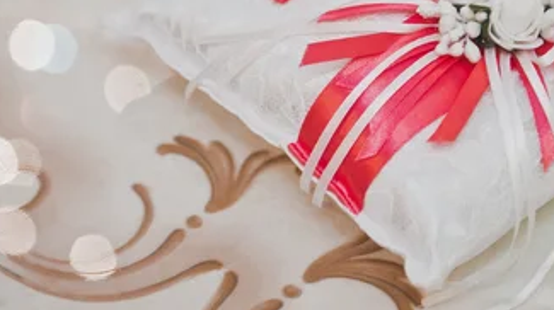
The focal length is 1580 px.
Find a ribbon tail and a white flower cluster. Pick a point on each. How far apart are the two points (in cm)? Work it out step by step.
Ribbon tail: pixel (539, 108), depth ≈ 56.1 cm
White flower cluster: pixel (507, 0), depth ≈ 56.1 cm
Offset across the image ≈ 4.0 cm
Depth offset = 56.1 − 56.1 = 0.0 cm
Total distance = √(offset across the image² + depth offset²) = √(4.0² + 0.0²) = 4.0 cm
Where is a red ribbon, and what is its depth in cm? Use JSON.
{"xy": [457, 74], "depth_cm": 56.6}
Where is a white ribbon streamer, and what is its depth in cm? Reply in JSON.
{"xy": [350, 104], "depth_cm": 55.9}
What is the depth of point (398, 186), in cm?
54.5
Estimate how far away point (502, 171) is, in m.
0.549
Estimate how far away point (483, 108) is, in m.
0.561
